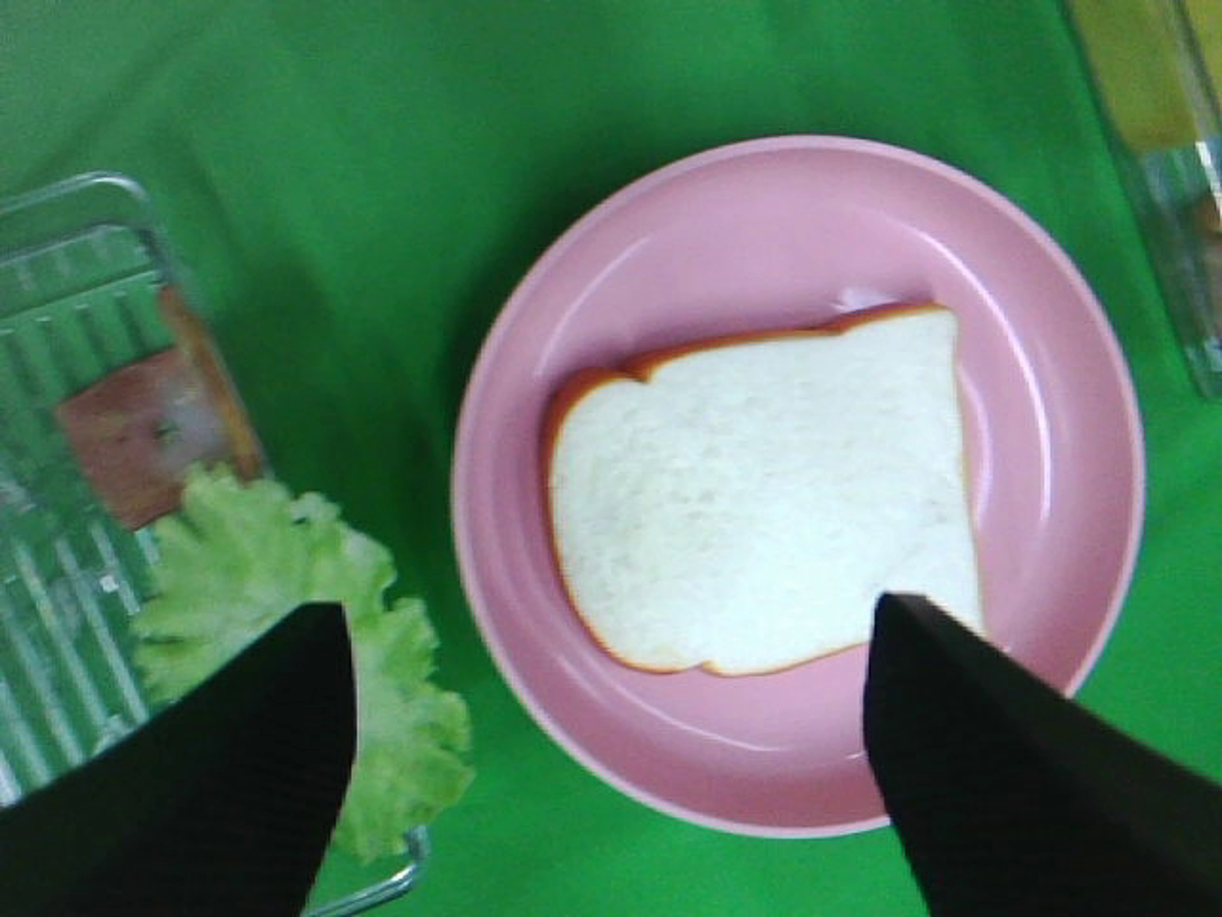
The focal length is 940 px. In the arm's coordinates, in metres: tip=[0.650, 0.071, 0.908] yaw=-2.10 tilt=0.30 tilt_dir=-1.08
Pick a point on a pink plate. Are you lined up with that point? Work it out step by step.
Pink plate: pixel (745, 237)
Spot straight below the gripper: (509, 463)
Error right in the image ≈ 0.071 m
Error up in the image ≈ 0.068 m
Image right, in the arm's axes = (cos(yaw), sin(yaw)) = (cos(-2.10), sin(-2.10)) = (-0.505, -0.863)
Image up, in the arm's axes = (-sin(yaw), cos(yaw)) = (0.863, -0.505)
Move = error right × image right + error up × image up = 0.071 × (-0.505, -0.863) + 0.068 × (0.863, -0.505) = (0.023, -0.096) m
Target = tip + move = (0.650, 0.071) + (0.023, -0.096) = (0.673, -0.025) m
Length of the move = √(0.023² + (-0.096)²) = 0.099 m
Lined up (within 0.02 m)? 0.099 ≥ 0.02, so no
